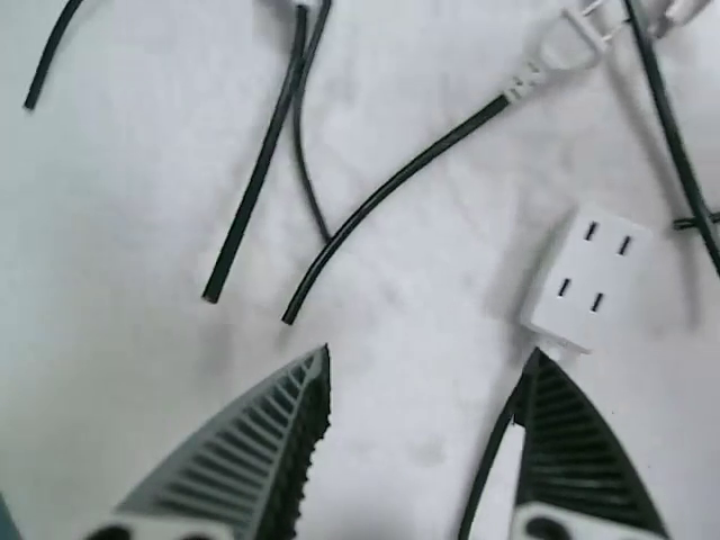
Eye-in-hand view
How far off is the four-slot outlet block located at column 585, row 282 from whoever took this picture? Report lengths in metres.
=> It's about 0.182 m away.
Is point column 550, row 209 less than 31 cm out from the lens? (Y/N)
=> Y.
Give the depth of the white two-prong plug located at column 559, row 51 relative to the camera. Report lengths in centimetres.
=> 18.9 cm from the camera.
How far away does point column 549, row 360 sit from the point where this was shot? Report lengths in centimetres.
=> Point column 549, row 360 sits about 11.6 cm away.
